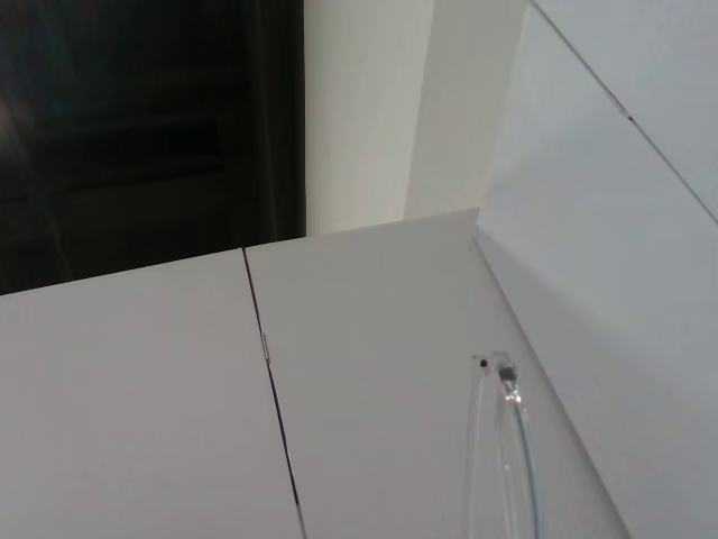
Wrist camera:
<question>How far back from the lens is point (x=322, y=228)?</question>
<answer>2.88 m</answer>
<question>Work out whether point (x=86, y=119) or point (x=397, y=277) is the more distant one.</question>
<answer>Point (x=86, y=119)</answer>
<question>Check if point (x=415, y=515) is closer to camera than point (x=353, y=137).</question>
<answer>Yes</answer>
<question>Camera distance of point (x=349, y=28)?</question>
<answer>2.05 m</answer>
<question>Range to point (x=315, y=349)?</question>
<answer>0.94 m</answer>
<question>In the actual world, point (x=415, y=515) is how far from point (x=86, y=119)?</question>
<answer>2.96 m</answer>
